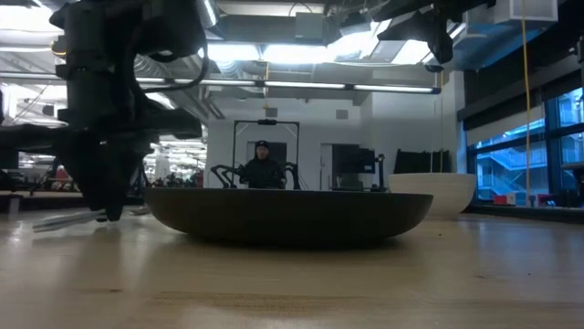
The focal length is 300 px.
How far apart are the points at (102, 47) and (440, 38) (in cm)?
43.6
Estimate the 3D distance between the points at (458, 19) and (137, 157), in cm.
43.1
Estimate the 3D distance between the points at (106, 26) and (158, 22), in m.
0.070
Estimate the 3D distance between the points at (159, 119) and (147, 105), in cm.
9.6
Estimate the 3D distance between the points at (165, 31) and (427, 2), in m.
0.311
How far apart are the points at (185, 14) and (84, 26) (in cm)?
9.4
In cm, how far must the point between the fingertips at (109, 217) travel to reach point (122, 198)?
2.2
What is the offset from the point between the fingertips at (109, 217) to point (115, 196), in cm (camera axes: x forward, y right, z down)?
-0.7, 1.0, -2.2
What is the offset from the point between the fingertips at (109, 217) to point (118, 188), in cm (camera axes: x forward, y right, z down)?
-0.5, 1.2, -2.9
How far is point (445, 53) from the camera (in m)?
0.432
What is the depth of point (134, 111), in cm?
30.6
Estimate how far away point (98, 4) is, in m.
0.283
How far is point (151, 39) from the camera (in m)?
0.268
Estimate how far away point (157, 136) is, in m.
0.358
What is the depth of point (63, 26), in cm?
31.0
